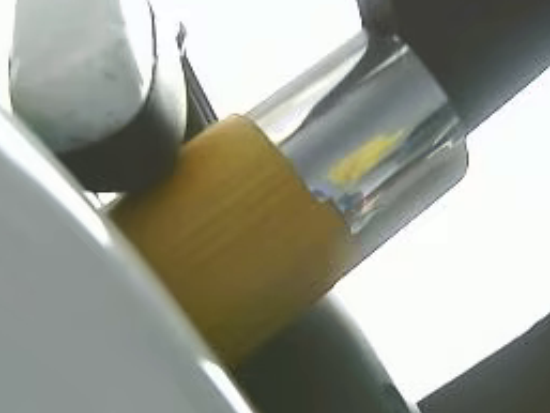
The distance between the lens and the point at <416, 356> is 67cm.
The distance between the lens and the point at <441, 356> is 69cm.
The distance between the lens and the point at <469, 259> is 62cm.
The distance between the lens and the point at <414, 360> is 67cm.
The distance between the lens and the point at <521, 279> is 67cm.
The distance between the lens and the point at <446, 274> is 62cm.
